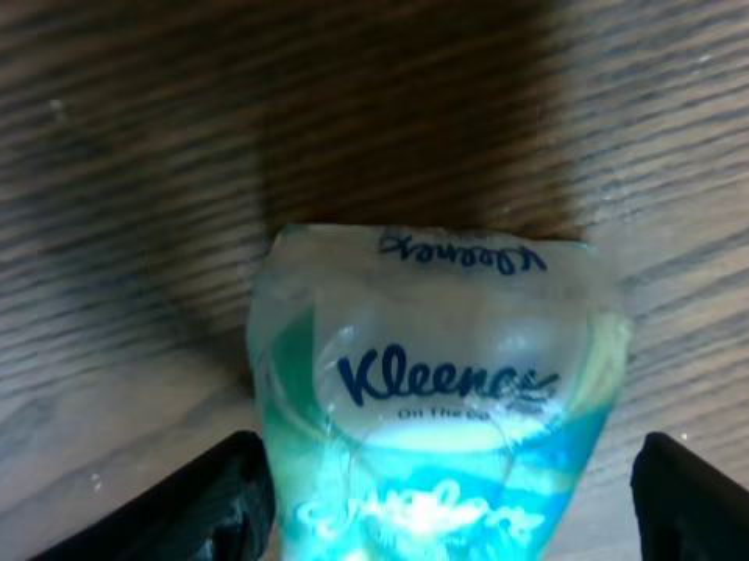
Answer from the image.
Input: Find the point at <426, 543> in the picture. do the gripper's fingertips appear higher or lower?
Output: The gripper's fingertips are higher in the picture.
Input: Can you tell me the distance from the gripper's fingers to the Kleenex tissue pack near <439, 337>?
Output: 3.6 cm in a straight line.
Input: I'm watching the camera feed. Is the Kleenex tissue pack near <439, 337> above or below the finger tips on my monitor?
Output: The Kleenex tissue pack near <439, 337> appears above the finger tips in the image.
